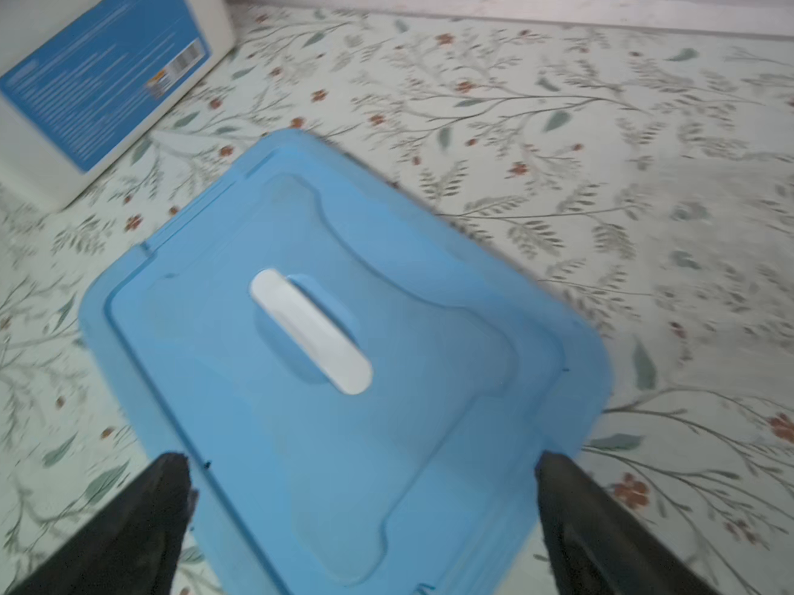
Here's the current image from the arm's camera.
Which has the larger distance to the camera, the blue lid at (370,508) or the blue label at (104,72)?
blue label
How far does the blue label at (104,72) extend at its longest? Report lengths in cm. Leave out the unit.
17.5
